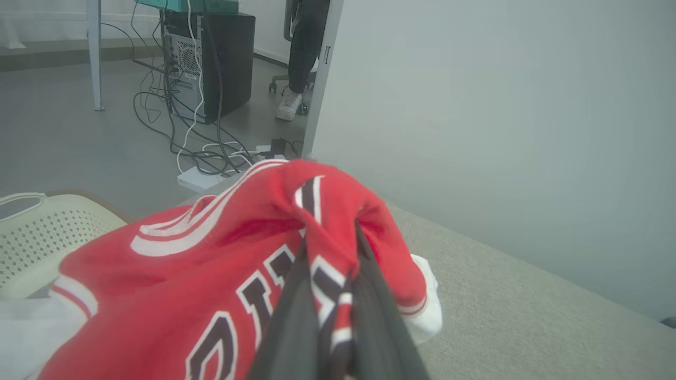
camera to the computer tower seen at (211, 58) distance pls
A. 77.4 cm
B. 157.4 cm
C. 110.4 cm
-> C
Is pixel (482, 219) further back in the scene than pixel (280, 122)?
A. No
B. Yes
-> A
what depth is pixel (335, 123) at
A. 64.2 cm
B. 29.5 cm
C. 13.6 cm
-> A
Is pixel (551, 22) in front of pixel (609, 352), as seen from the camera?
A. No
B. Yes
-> A
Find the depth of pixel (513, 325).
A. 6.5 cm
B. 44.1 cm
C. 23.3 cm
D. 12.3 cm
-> C
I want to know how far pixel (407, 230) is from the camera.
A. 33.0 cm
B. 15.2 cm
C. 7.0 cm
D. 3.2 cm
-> A
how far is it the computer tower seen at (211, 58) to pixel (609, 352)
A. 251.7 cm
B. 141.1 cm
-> B
